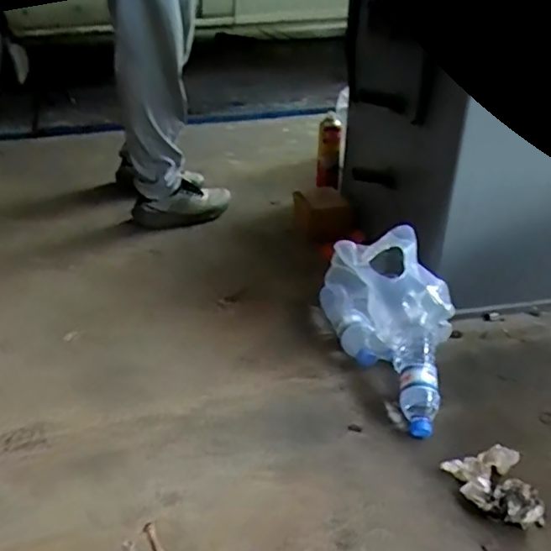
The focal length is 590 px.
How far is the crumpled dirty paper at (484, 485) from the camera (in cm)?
83.0
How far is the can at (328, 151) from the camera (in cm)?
170.1
